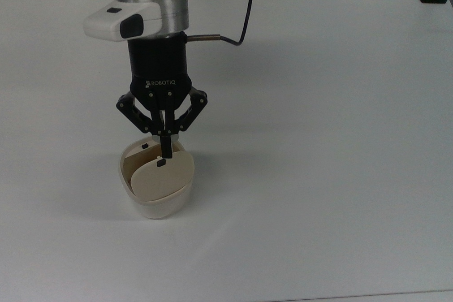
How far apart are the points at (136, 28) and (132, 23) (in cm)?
0.8
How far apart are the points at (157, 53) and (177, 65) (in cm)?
3.1
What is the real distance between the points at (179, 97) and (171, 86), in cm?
1.8
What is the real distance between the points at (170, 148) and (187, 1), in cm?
20.2
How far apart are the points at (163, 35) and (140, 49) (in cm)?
3.3
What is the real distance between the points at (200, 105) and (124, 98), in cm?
10.4
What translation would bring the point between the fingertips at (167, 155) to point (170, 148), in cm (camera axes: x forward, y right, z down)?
-1.7, 0.6, -1.1
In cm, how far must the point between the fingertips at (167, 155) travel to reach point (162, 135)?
3.8
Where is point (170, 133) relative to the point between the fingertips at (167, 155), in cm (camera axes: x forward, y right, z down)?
-2.9, 0.6, -3.1
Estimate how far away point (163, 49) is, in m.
0.489
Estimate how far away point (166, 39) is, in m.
0.525
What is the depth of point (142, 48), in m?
0.490
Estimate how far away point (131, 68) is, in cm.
52.1
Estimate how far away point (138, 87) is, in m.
0.536
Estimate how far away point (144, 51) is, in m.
0.491
